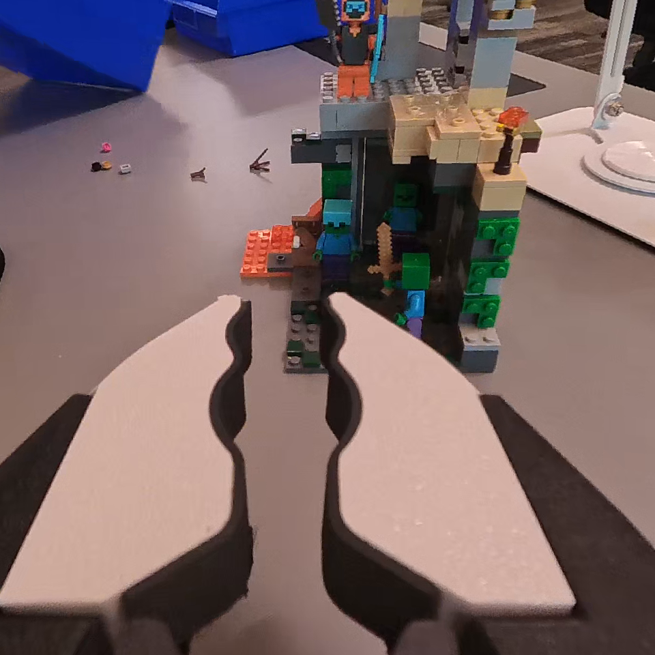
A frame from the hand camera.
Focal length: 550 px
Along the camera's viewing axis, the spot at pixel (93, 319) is 29 cm out.
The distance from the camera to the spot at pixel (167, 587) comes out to 6 cm.
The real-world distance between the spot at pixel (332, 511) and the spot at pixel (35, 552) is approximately 4 cm.
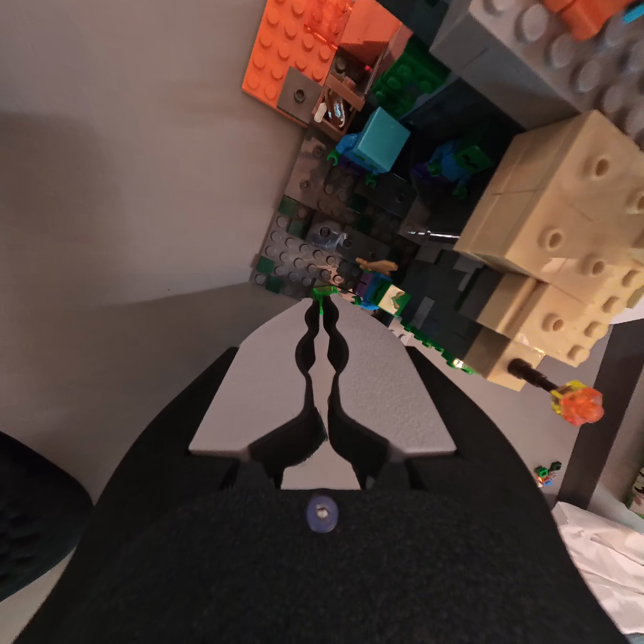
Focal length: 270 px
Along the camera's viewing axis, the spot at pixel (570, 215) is 6 cm out.
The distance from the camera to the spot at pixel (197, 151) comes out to 13 cm.
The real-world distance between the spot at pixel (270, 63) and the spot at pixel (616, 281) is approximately 15 cm.
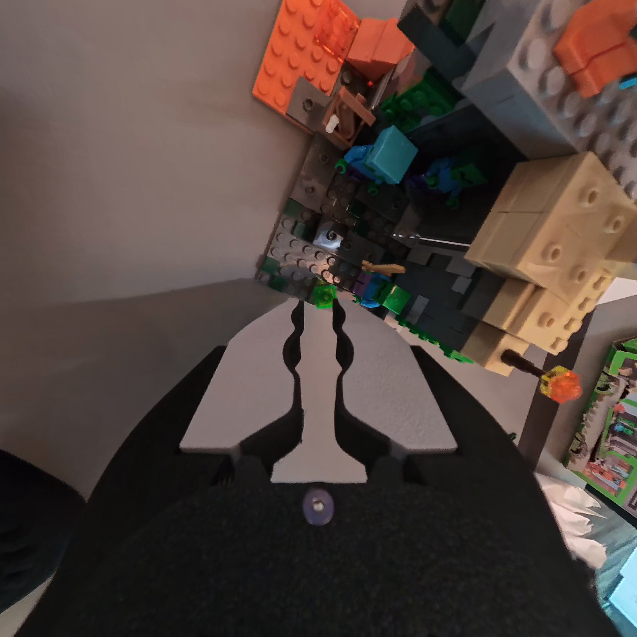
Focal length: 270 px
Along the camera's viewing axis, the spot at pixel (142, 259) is 13 cm out.
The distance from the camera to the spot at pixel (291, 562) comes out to 4 cm.
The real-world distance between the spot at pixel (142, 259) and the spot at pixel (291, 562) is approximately 14 cm.
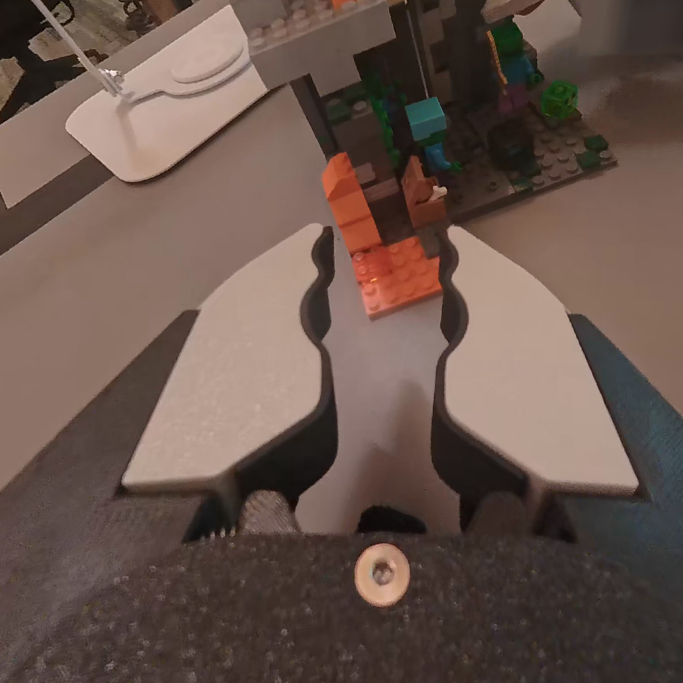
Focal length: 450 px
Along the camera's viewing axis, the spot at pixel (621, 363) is 8 cm out.
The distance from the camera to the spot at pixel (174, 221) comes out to 27 cm.
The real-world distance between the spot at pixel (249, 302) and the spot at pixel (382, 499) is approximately 9 cm.
